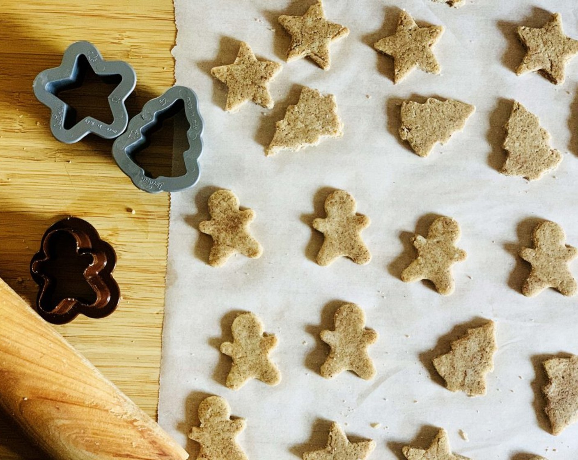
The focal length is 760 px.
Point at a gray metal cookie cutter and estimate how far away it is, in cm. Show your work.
Location: (141, 141)
Opposite edges: (140, 188), (185, 86)
Apparent size = √((185 − 140)² + (188 − 86)²) = 111 px
Actual size ≈ 5.8 cm
Depth = focal length × actual size ÷ apparent size = 760 × 5.8 ÷ 111 = 39.7 cm
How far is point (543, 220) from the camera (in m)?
0.41
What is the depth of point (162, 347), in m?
0.42
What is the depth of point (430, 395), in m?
0.41
